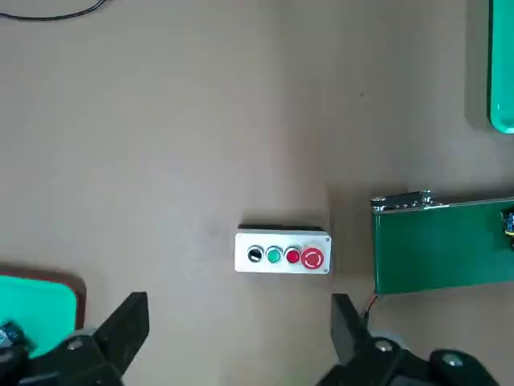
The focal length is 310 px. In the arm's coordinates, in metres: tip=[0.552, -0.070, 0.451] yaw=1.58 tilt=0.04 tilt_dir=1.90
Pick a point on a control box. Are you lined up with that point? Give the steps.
Control box: at (282, 253)
Where the gripper would land: (250, 196)
Gap right in the image ≈ 0.056 m
Gap up in the image ≈ -0.093 m
Image right, in the arm's axes = (cos(yaw), sin(yaw)) = (cos(1.58), sin(1.58)) = (-0.009, 1.000)
Image up, in the arm's axes = (-sin(yaw), cos(yaw)) = (-1.000, -0.009)
Move = gap right × image right + gap up × image up = 0.056 × (-0.009, 1.000) + (-0.093) × (-1.000, -0.009) = (0.092, 0.057) m
Target = tip + move = (0.552, -0.070) + (0.092, 0.057) = (0.644, -0.013) m
Distance to move = √(0.092² + 0.057²) = 0.108 m
Lined up (within 0.02 m)? 0.108 ≥ 0.02, so no
